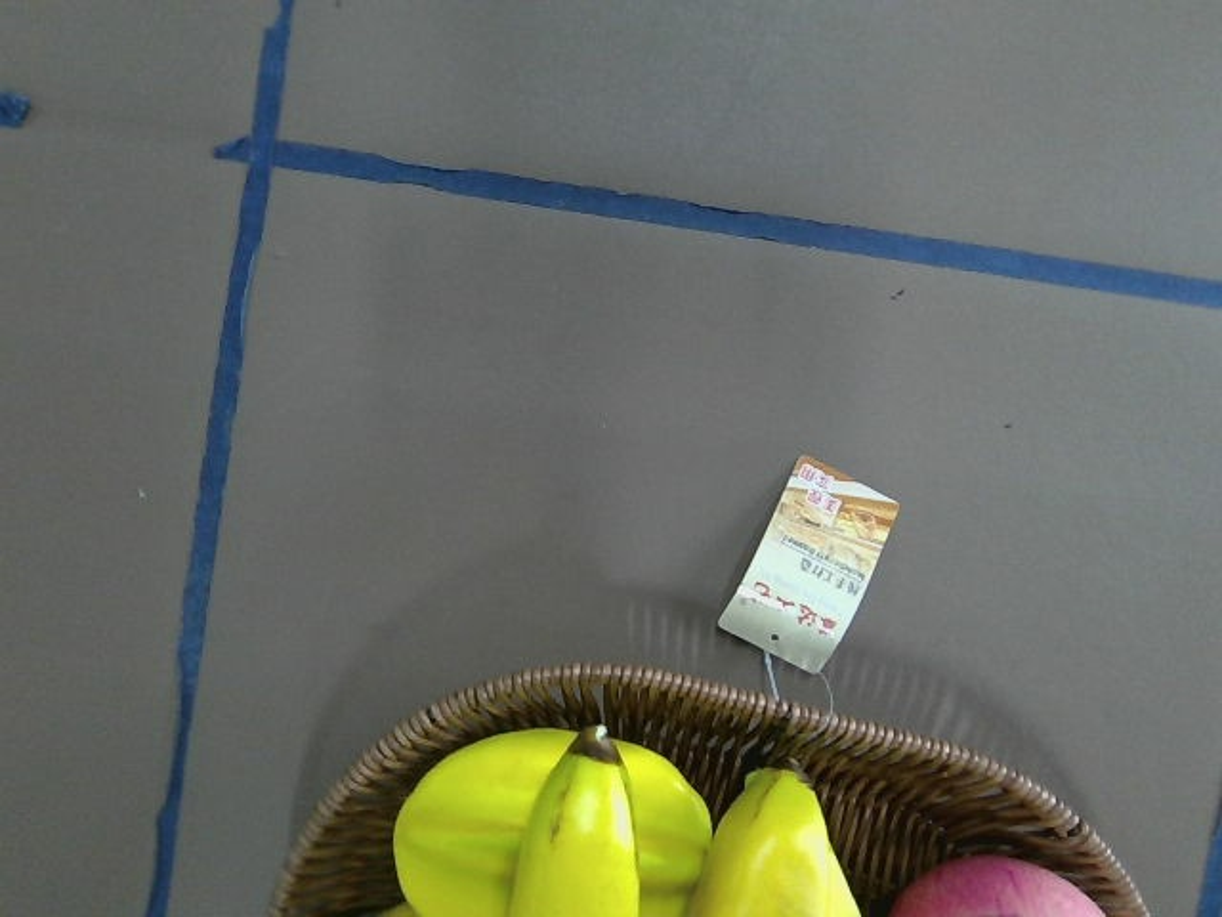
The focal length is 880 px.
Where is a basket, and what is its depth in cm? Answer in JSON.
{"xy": [913, 803], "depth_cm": 32.0}
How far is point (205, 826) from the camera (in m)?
0.338
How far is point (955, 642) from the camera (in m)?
0.335
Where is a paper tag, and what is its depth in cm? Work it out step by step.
Pixel: (799, 593)
Opposite edges: (769, 652), (854, 480)
Span in pixels = √((854 − 769)² + (652 − 480)²) = 192 px
Physical span ≈ 7.1 cm
Distance from the camera = focal length × physical span / span in pixels = 880 × 7.1 / 192 = 32.5 cm
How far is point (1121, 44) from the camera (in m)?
0.327
